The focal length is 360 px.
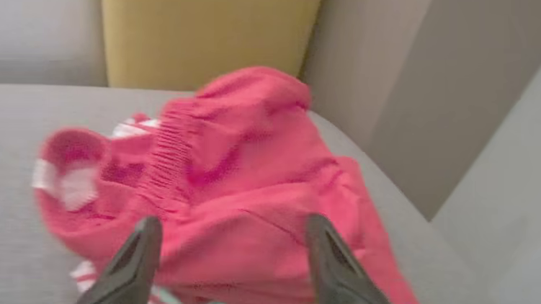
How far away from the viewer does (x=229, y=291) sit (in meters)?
0.165

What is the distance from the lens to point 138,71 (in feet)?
1.749

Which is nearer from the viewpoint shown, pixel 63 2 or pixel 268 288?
pixel 268 288

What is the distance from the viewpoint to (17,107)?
31.8 centimetres

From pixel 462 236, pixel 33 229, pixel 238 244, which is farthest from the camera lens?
pixel 462 236

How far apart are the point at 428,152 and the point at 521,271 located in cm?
26.6

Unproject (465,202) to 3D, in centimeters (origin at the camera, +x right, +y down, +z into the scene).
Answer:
(39.0, 10.4, 75.0)

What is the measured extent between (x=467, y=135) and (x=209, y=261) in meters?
0.625

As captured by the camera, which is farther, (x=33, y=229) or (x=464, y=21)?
(x=464, y=21)

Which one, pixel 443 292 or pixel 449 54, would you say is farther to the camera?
pixel 449 54

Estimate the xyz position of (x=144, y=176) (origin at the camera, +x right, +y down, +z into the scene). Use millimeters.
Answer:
(-64, 12, 175)

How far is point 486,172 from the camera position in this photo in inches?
27.99

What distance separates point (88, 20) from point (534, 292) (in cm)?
95.2

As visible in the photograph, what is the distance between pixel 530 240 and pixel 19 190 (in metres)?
0.746

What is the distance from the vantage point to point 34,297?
0.171 m

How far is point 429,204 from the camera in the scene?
2.464 ft

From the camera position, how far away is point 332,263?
0.087 metres

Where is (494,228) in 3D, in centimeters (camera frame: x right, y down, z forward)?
(41.4, 14.4, 69.0)

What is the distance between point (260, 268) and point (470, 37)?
0.474m

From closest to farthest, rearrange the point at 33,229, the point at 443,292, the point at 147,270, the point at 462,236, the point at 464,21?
the point at 147,270 → the point at 33,229 → the point at 443,292 → the point at 464,21 → the point at 462,236

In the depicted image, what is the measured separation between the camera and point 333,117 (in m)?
0.583

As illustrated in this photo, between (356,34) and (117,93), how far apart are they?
0.336 m

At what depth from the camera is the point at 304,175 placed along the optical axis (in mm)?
225
